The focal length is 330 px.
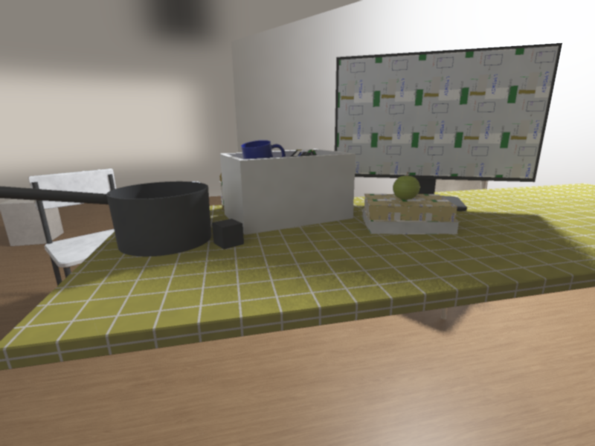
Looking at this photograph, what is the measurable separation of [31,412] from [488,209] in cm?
185.7

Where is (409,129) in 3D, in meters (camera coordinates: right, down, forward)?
(0.335, -0.279, 0.975)

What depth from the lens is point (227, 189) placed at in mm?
858

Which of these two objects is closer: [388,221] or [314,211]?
[388,221]

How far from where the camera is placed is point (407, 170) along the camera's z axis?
1010mm

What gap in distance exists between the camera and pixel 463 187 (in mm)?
2045

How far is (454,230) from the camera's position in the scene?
738 mm

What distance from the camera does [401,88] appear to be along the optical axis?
0.950m

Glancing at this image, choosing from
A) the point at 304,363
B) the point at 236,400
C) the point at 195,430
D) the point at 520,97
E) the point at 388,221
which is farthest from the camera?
the point at 304,363

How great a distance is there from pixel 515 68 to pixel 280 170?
69.1 centimetres

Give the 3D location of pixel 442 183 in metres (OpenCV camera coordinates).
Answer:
(0.946, -0.260, 2.132)

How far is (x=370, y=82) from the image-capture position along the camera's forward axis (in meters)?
0.967

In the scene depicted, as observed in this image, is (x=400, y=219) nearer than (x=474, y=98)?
Yes

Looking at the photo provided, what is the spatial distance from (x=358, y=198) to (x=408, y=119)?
29.0 cm

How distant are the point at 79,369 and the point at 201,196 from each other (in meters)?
1.431

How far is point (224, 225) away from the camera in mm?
665

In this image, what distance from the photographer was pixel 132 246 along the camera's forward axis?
2.076 feet
